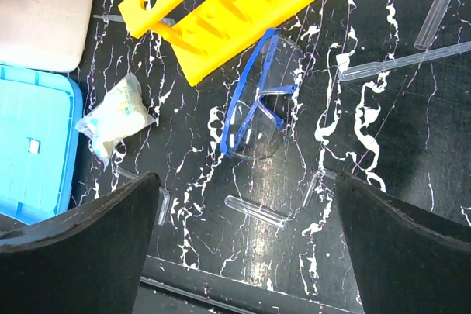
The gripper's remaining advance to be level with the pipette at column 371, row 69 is 16.5 centimetres.
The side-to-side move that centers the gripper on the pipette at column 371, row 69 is 12.0 centimetres to the right.
